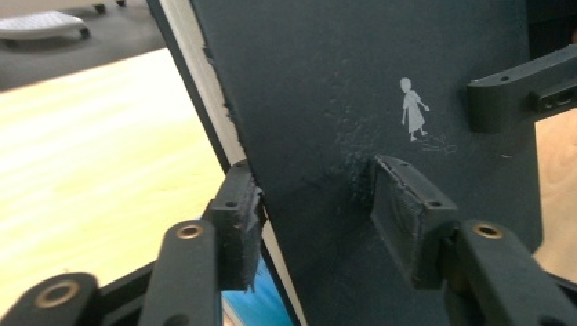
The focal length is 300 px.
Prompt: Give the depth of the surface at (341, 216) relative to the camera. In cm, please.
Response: 9.7 cm

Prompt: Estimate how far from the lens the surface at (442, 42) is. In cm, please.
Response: 11.1 cm

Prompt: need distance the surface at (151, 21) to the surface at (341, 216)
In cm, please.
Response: 214.4 cm

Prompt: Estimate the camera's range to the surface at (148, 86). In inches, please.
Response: 14.4 in

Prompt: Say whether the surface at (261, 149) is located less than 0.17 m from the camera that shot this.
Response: yep

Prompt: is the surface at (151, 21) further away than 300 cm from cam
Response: nope

